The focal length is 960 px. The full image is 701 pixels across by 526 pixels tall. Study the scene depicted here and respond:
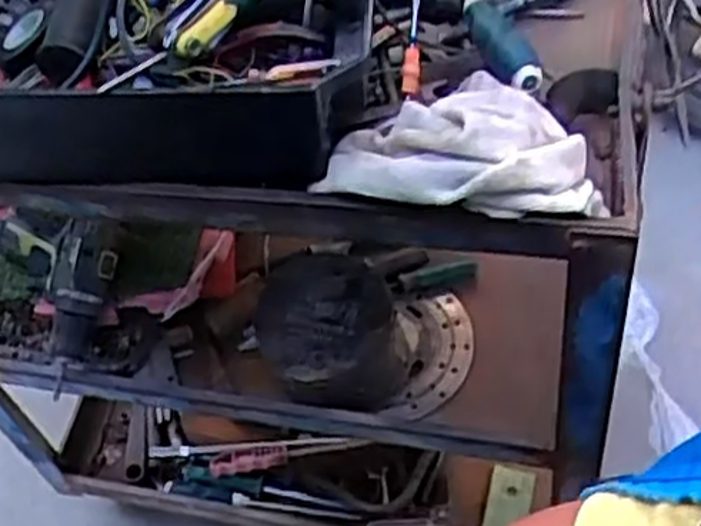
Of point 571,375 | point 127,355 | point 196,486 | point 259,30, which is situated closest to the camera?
point 259,30

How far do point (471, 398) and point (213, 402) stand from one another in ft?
0.77

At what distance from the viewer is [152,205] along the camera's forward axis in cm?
63.4

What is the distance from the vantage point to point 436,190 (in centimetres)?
56.8

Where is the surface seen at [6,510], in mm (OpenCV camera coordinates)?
(-444, 320, 1222)

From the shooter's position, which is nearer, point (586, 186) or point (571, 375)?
point (586, 186)

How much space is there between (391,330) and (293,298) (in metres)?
0.09

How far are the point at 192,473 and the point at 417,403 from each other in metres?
0.38

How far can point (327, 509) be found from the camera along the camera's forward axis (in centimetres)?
113.1

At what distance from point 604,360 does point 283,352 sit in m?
0.28

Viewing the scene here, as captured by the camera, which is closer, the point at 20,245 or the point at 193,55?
the point at 193,55

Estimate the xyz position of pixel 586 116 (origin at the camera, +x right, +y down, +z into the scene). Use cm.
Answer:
(15.8, -9.9, 65.4)

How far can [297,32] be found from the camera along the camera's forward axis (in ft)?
2.10

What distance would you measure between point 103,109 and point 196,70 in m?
0.07

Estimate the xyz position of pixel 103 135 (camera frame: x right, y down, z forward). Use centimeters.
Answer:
(-15.7, -8.1, 59.7)

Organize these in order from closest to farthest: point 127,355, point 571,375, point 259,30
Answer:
point 259,30, point 571,375, point 127,355

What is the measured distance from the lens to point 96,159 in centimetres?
61.3

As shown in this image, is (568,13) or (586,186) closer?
(586,186)

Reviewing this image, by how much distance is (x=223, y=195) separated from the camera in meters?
0.61

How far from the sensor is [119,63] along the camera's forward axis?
0.64 m

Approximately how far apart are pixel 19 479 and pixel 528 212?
907 millimetres

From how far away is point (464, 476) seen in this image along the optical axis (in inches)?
44.11

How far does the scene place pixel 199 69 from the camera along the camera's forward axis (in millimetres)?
617
